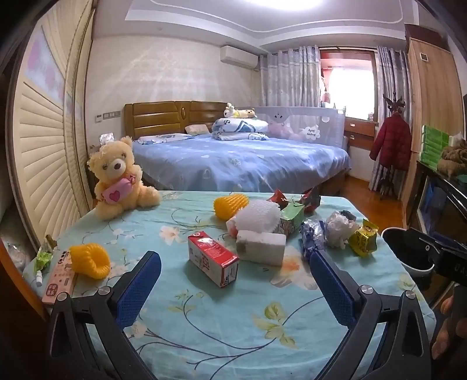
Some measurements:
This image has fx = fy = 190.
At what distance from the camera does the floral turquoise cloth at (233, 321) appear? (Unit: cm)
It's about 20.9 cm away.
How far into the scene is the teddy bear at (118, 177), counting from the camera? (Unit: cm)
Around 42.8 cm.
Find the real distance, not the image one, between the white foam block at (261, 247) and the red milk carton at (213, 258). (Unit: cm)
About 8.6 cm apart.
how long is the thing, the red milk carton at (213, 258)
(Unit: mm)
Probably 108 mm.
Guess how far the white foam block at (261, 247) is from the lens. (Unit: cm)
It's roughly 30.3 cm from the lens.
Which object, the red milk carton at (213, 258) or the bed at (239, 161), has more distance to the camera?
The bed, it's more distant.
